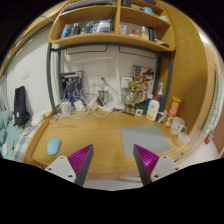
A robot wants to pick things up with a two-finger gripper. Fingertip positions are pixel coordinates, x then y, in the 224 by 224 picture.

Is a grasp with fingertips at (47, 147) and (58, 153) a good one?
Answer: Yes

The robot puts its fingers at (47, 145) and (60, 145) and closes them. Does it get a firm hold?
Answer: Yes

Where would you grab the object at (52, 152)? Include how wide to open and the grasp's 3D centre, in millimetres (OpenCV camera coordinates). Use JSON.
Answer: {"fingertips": [[46, 150], [59, 151]], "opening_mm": 88, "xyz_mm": [-290, 191, 317]}

